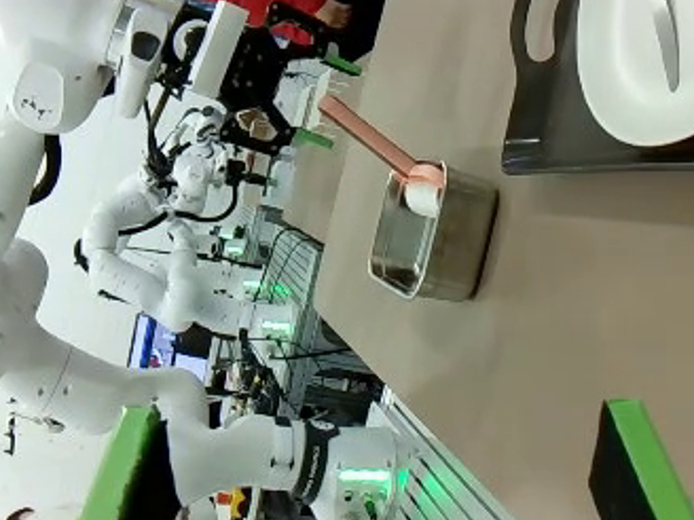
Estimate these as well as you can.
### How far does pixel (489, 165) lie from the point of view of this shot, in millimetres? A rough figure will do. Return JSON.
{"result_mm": 704}

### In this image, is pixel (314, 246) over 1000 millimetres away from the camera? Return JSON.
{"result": true}

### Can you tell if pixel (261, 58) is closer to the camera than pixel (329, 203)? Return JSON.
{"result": true}

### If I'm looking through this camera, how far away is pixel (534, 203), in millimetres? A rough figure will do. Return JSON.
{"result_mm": 599}

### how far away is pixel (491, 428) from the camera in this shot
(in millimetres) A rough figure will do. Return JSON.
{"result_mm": 587}

